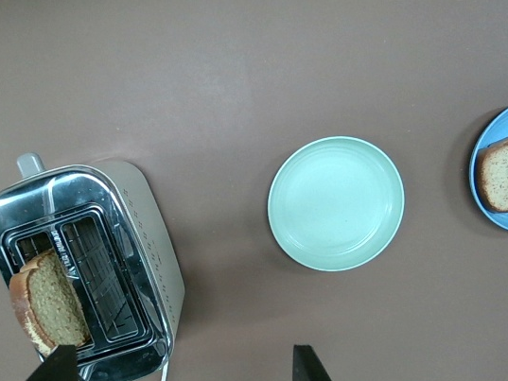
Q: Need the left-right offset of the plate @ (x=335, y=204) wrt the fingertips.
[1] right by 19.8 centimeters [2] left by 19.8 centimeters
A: [1]
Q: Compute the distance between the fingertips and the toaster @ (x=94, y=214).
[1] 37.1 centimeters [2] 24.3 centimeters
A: [2]
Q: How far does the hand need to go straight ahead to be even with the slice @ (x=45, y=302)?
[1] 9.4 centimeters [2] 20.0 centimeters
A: [2]
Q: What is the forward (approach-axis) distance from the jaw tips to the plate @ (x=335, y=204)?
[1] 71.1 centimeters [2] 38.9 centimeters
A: [2]
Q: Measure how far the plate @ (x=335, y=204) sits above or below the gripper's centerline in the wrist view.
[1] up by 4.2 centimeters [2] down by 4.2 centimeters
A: [1]
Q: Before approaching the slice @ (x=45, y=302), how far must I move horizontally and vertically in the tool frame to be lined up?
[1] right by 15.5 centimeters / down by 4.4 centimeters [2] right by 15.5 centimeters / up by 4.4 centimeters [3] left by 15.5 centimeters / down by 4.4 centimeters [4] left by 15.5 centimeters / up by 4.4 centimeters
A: [3]
